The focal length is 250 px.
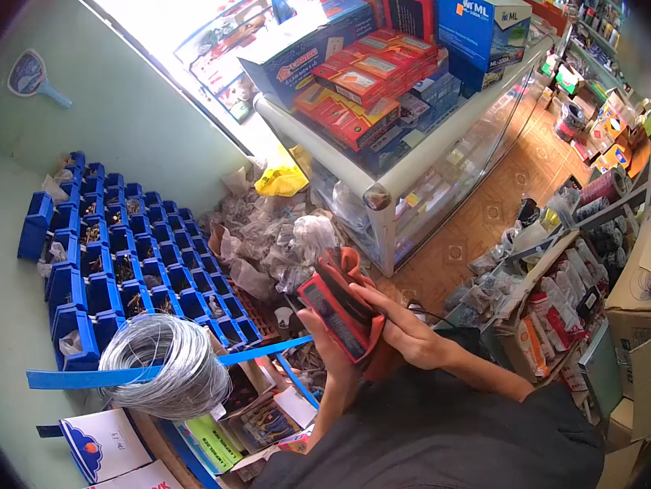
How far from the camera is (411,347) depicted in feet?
0.840

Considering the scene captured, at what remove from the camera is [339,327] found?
1.024 ft

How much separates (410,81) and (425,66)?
1.93 inches

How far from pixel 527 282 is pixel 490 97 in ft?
1.632

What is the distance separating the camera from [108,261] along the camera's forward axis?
0.630 meters

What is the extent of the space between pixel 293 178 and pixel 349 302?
1301 mm

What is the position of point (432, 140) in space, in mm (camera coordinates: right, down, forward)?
(173, -168, 352)

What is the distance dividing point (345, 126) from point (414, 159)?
117 mm

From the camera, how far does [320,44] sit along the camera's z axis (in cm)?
32.8

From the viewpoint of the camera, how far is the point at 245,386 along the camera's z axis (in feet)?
2.437

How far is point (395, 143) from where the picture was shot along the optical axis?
1.642ft

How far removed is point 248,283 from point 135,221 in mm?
745

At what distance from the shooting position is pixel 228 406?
73.2 centimetres

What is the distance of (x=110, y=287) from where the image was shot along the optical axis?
22.62 inches

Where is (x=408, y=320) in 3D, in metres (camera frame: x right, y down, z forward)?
(0.098, 0.090, 0.273)

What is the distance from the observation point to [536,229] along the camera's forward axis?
0.905m

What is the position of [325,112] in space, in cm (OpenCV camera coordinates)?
(-0.1, -21.9, 37.5)

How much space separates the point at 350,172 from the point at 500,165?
161.0 cm
